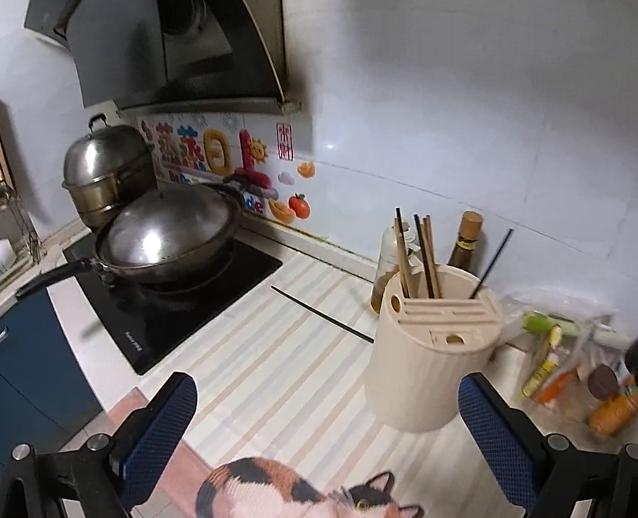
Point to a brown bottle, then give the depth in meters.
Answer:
(467, 243), 0.397 meters

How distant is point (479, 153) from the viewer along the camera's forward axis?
37.5 cm

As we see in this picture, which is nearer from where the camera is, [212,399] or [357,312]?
[212,399]

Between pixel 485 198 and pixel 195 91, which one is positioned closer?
pixel 485 198

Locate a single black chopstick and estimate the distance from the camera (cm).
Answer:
(321,315), 54.9 cm

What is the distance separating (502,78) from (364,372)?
18.24 inches

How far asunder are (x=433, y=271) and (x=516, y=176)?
19.1 cm

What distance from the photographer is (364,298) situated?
576mm

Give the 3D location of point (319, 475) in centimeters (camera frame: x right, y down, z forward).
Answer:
(-0.1, 27.4, 32.7)

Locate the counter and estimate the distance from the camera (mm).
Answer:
(80, 313), 571 mm

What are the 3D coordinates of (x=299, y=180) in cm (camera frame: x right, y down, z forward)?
(-4.0, -15.8, 60.8)

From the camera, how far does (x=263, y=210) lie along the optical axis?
723 mm

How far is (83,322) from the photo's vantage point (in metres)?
0.551

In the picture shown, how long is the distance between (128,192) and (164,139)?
0.829ft

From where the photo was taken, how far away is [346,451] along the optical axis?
0.351 m

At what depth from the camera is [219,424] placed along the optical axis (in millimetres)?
386

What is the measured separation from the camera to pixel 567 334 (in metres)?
0.302

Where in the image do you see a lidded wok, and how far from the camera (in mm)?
[168, 241], 520 mm

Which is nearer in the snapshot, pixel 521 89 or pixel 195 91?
pixel 521 89

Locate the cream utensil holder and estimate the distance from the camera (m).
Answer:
(427, 360), 0.280 m

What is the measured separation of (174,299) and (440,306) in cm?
50.5

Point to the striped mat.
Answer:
(272, 371)

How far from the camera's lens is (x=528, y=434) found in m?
0.065
